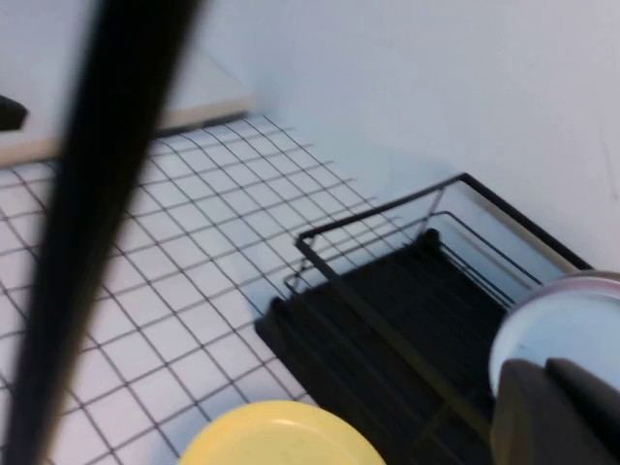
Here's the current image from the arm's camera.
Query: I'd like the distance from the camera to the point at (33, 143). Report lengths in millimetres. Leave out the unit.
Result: 678
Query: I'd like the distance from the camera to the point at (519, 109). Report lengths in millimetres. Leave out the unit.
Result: 652
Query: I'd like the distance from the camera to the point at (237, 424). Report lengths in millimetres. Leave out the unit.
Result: 478
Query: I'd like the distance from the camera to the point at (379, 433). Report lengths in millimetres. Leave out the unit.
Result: 528
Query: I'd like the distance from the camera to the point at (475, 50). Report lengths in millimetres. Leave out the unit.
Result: 668
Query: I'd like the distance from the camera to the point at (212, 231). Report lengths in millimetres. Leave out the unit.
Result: 685
